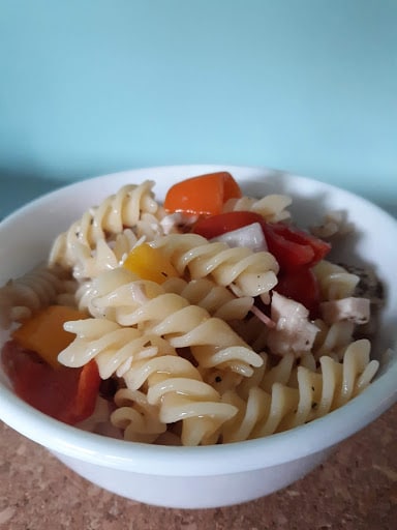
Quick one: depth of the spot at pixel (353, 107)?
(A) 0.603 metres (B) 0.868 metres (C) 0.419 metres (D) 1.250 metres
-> (C) 0.419 metres
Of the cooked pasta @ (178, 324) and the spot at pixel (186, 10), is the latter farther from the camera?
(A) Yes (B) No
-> (A) Yes
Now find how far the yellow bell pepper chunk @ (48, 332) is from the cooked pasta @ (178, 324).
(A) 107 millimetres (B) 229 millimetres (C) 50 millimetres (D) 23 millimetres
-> (C) 50 millimetres
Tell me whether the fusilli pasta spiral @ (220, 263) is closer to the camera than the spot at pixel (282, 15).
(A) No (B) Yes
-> (B) Yes
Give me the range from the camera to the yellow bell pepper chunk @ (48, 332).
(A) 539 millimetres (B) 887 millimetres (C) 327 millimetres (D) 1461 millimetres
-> (C) 327 millimetres
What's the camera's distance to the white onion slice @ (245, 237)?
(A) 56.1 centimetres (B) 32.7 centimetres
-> (B) 32.7 centimetres
